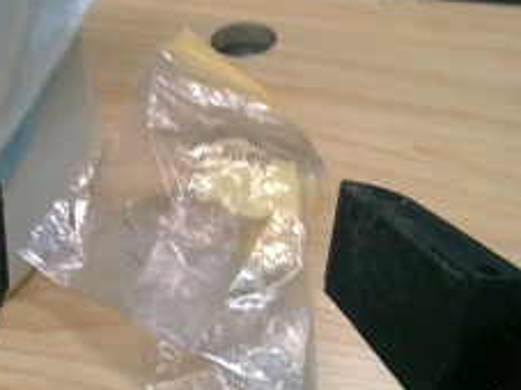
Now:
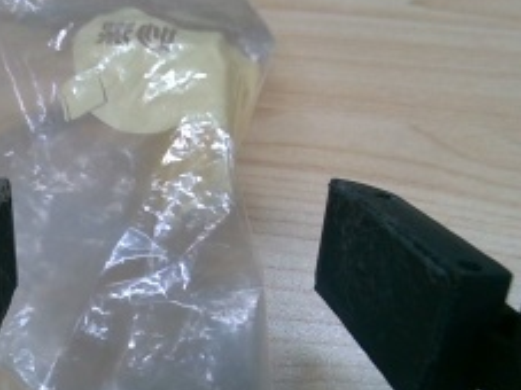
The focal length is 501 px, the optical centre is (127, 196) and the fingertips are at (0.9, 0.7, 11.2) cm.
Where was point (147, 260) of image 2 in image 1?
[252, 287]
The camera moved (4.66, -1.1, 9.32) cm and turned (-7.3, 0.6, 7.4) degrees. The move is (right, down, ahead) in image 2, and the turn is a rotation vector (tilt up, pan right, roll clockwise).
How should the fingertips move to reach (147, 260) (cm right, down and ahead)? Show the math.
Match in image 1: (252, 287)
Lens distortion: small
Without the rotation = (252, 287) rotated by (7.3, -0.6, -7.4) degrees = (251, 206)
Shift in x = 251 - 147 = 104 px
Pixels from centre = 251 - 127 = 124 px
Depth = (focal length · move right - pixels from centre · move ahead) / shift = (501 · 4.66 - 124 · 9.32) / 104 = (2334.66 - 1155.68) / 104 = 1178.98 / 104 = 11.3 cm
Right of the camera = (x - centre x) · depth / focal length = (147 - 127) · 11.3 / 501 = 0.5 cm
Down from the camera = (y - centre y) · depth / focal length = (260 - 196) · 11.3 / 501 = 1.4 cm
From the fingertips = (right, down, depth) - fingertips = (0.5, 1.4, 11.3) - (0.9, 0.7, 11.2) = (-0.4, 0.7, 0.1) cm
Between the fingers? yes
